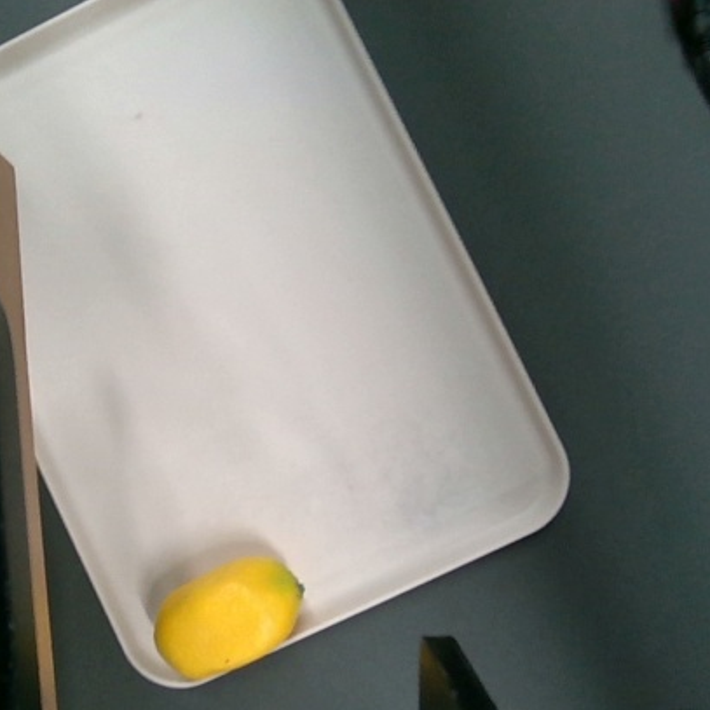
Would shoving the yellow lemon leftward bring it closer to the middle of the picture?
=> no
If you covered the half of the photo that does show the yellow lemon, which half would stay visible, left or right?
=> right
